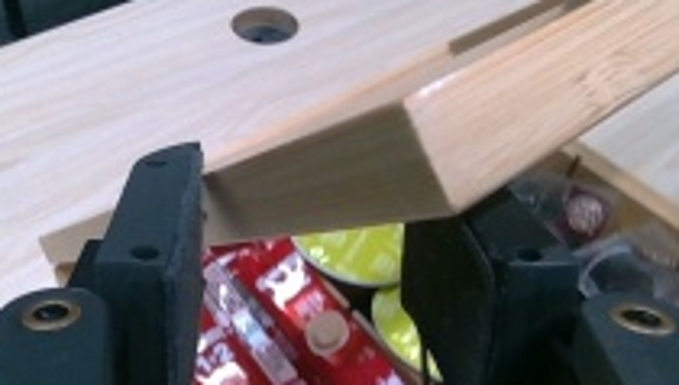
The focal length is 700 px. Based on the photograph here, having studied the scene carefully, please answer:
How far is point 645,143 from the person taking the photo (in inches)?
18.10

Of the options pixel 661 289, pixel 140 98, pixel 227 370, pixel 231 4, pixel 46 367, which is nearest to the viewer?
pixel 46 367

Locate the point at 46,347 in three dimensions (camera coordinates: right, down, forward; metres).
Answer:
(-0.027, 0.014, 0.062)

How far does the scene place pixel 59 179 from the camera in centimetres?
38.5

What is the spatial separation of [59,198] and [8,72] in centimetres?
12.9

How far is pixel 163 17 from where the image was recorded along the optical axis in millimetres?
509

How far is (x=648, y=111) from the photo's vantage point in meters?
0.48

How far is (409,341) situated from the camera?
25.2cm

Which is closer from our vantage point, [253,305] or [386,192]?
[386,192]

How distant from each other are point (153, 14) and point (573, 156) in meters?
0.33

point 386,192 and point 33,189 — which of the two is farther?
point 33,189

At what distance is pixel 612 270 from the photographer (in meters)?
0.30

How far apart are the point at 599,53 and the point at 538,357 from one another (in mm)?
35

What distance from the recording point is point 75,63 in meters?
0.46

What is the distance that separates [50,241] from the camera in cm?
25.5

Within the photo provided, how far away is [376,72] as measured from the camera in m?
0.49

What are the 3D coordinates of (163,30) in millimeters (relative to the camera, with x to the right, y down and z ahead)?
(-129, -118, 498)

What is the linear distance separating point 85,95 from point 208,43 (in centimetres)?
9.8

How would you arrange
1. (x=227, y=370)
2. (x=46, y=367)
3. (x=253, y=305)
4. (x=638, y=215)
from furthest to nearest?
(x=638, y=215) → (x=253, y=305) → (x=227, y=370) → (x=46, y=367)

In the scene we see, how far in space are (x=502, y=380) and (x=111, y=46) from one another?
45.4cm

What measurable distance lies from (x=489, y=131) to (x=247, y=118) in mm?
375

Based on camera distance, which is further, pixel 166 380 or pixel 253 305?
pixel 253 305

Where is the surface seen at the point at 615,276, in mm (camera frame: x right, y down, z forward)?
(109, 33, 298)
